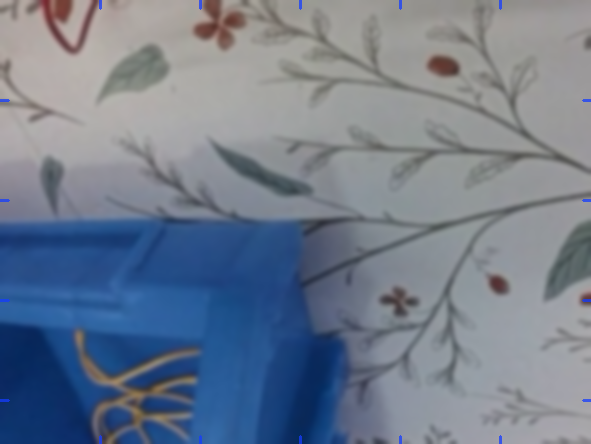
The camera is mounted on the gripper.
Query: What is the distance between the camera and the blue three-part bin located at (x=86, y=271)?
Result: 0.156 m
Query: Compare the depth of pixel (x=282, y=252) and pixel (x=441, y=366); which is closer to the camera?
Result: Pixel (x=282, y=252)
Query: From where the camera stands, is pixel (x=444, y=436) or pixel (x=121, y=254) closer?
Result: Pixel (x=121, y=254)
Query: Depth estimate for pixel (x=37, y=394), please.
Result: 0.241 m
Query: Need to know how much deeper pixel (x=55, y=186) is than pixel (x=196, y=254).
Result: 0.060 m
